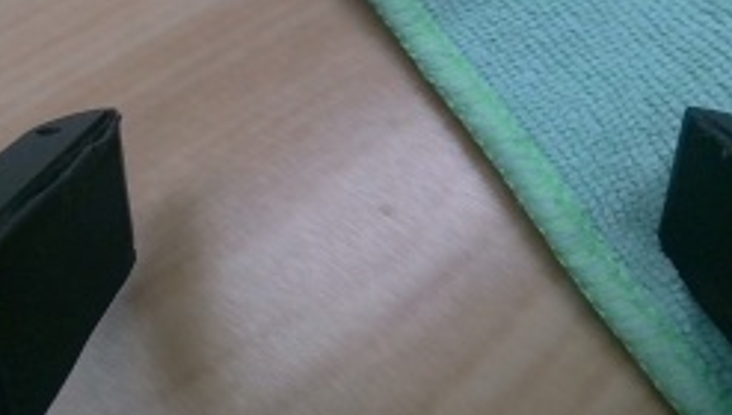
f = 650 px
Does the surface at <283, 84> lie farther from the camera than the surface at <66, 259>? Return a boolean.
True
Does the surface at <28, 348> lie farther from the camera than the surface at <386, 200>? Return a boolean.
False
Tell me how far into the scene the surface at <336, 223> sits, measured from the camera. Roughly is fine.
About 11 cm.
